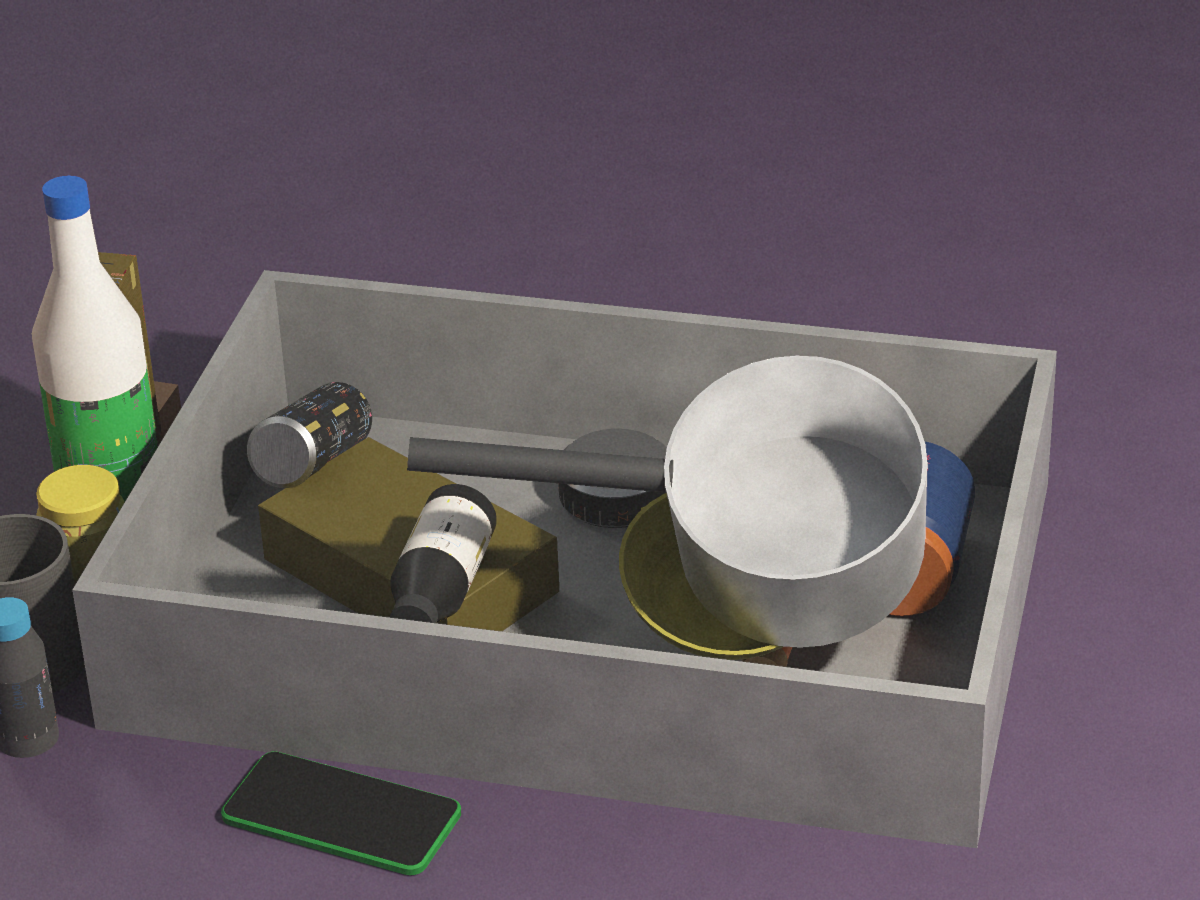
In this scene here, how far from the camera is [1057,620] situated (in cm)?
214.1

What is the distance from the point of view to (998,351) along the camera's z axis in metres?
2.203

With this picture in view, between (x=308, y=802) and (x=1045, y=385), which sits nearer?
(x=308, y=802)

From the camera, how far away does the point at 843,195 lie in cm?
262.0

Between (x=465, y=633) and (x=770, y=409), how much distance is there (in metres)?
0.270

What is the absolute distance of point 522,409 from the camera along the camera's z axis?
2327 mm

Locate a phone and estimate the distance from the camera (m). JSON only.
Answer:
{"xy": [342, 813], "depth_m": 1.988}

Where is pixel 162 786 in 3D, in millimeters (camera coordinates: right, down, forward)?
(-290, 223, 2027)

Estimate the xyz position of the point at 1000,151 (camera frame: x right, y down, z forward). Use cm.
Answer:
(35.0, -26.1, 267.2)

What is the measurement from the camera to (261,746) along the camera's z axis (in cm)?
205.0

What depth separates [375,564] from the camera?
2130 mm

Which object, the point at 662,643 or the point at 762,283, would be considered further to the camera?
the point at 762,283

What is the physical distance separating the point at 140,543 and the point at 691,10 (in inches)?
40.52

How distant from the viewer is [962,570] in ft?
7.171

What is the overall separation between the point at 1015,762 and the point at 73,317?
70.8cm

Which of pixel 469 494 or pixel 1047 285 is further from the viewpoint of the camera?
pixel 1047 285

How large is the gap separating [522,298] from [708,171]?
16.89 inches

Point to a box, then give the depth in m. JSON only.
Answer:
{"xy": [373, 527], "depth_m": 2.165}

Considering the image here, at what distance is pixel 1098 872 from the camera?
1.934 meters
